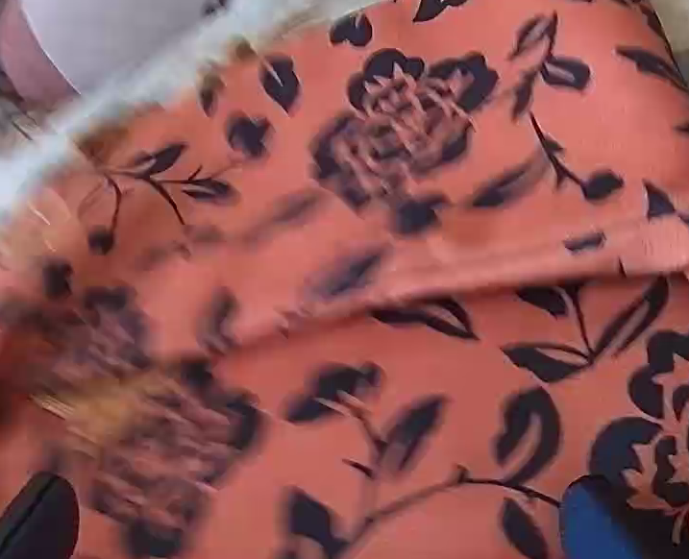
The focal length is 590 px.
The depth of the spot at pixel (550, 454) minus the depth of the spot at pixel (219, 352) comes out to -6.7 cm.
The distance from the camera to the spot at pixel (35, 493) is 9.1 cm.
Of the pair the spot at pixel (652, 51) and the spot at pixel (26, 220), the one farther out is the spot at pixel (26, 220).
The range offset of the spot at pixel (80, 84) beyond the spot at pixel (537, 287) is 39.2 cm.
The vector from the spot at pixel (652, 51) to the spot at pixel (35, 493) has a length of 20.2 cm.
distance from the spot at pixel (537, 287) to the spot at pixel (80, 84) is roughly 54.9 cm
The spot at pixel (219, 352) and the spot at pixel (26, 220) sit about 23.5 cm from each other.
